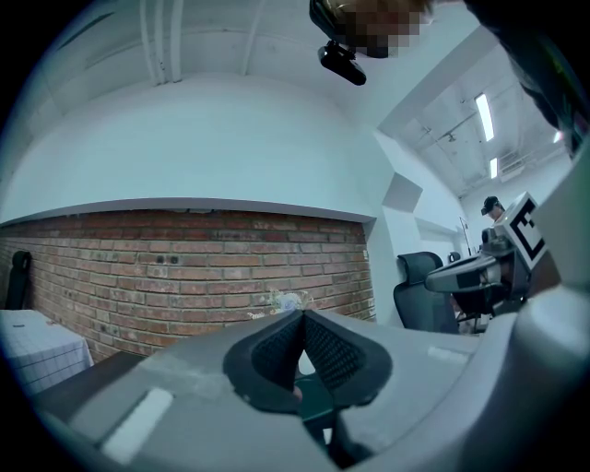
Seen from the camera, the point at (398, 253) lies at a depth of 65.8 cm.
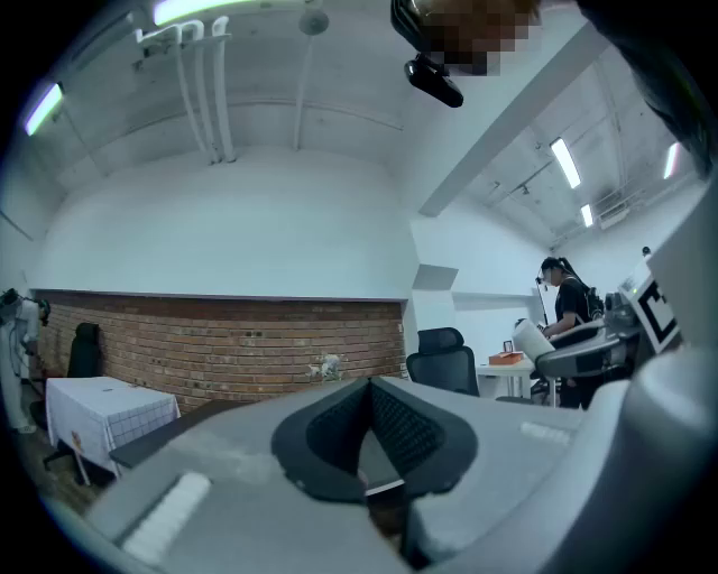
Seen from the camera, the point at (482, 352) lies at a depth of 141.2 cm.
